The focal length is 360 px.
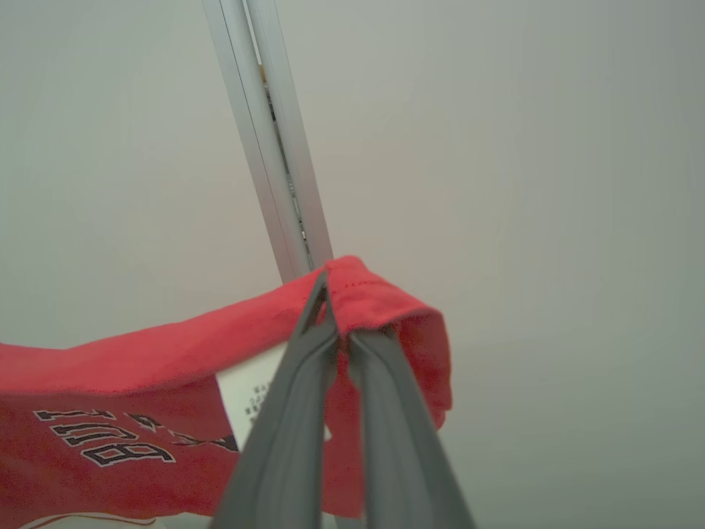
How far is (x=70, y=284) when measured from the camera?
1.569ft

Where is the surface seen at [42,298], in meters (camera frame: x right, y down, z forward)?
(-0.441, 0.049, 0.492)

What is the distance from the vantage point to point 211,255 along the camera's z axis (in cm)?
43.7

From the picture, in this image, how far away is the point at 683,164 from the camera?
1.115ft

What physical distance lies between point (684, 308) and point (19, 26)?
0.81 m

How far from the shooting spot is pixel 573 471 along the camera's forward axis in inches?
18.78

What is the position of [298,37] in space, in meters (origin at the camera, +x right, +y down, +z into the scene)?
(-0.055, -0.231, 0.357)

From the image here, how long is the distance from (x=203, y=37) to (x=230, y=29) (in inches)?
1.13

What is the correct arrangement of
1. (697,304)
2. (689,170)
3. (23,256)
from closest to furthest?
(689,170) → (697,304) → (23,256)

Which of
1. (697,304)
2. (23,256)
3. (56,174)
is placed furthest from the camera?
(23,256)

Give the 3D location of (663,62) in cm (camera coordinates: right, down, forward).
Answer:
(28.6, -18.6, 31.7)

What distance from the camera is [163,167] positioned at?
41.0cm

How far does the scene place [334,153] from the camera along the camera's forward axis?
38.8cm

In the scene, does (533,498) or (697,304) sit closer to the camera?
(697,304)

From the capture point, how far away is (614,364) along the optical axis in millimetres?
419

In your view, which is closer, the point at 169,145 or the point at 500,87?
the point at 500,87

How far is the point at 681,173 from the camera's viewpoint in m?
0.34

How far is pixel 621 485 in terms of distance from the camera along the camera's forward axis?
0.47 metres

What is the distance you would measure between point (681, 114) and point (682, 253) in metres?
0.14

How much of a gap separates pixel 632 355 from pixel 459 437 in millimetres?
234

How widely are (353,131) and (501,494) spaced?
532mm

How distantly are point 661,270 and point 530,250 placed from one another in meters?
0.14

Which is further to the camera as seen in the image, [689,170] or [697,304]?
[697,304]
